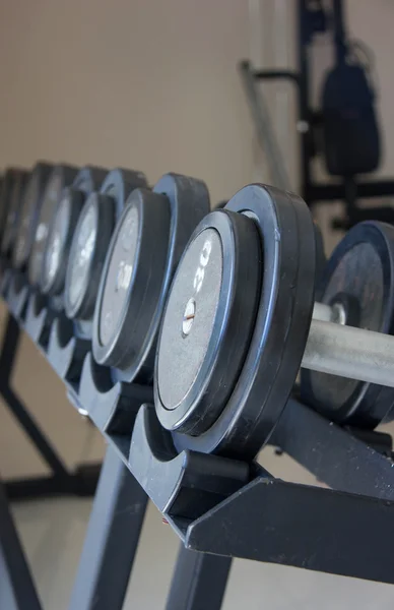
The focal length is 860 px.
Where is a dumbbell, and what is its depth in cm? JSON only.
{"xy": [142, 273], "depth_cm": 78.6}
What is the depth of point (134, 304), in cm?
78.6
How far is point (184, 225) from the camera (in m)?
0.794
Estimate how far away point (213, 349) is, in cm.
62.8
